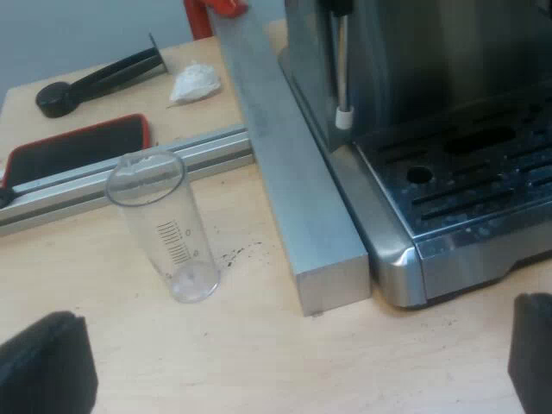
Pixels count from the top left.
The spot at (186, 234) is how far from the camera? Use millimeters. Just the number.
Answer: 349
Does the spot at (385, 221) sit beyond the 300 millimetres mark from the camera? True or false?
Answer: True.
In this picture, how far from the camera is the spot at (526, 76)? Use millimeters. Just the number.
Answer: 416
